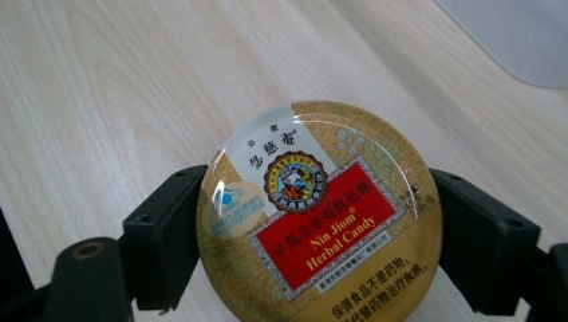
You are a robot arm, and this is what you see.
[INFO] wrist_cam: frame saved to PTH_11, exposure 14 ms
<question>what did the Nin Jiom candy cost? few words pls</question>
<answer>can't tell from the photo</answer>
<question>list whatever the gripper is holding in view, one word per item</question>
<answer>tin</answer>
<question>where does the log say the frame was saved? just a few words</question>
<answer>saved to PTH_11</answer>
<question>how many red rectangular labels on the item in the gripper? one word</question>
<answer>one</answer>
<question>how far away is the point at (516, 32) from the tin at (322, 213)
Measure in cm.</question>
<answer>15.8cm</answer>
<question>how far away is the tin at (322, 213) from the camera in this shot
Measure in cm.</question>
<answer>7.1cm</answer>
